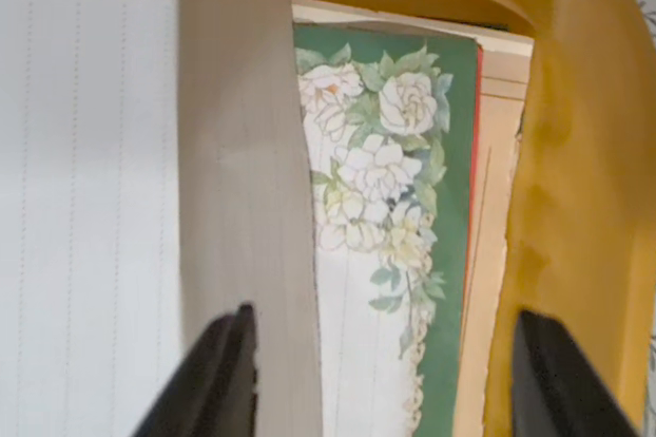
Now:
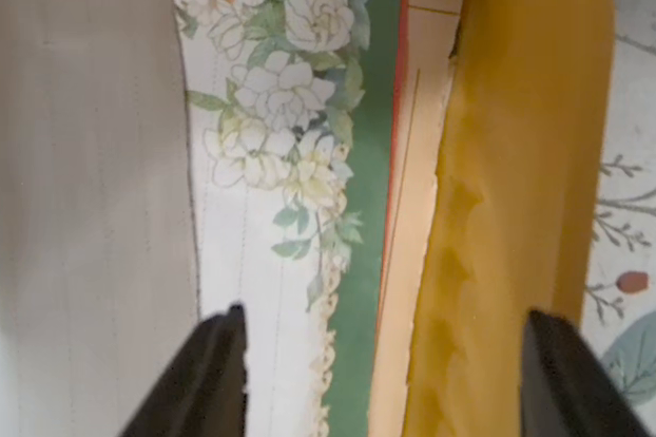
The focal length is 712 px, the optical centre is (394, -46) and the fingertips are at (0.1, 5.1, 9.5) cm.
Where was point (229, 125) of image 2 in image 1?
[333, 197]
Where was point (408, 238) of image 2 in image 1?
[482, 294]
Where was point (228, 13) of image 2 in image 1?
[331, 102]
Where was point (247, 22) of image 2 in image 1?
[347, 110]
